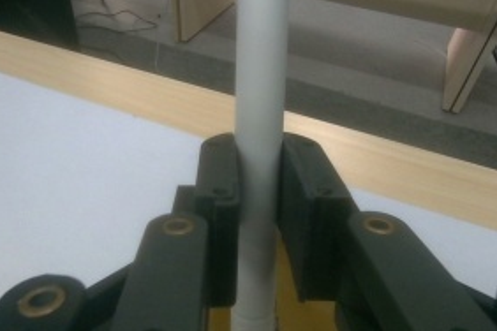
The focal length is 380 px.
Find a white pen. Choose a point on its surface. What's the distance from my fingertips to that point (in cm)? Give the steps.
Where the fingertips would meet: pixel (253, 163), depth ~ 11.2 cm
White pen: pixel (261, 62), depth ~ 8.4 cm
Ahead = object depth - fingertip depth = 8.4 - 11.2 = -2.8 cm
Right of the fingertips ~ 0.0 cm
Down from the fingertips ~ -2.4 cm
Straight-line distance = sqrt(ahead**2 + right**2 + down**2) = sqrt((-2.8)**2 + 0.0**2 + (-2.4)**2) = 3.7 cm
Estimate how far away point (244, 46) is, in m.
0.085
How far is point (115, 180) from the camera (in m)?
0.310
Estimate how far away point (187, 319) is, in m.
0.050
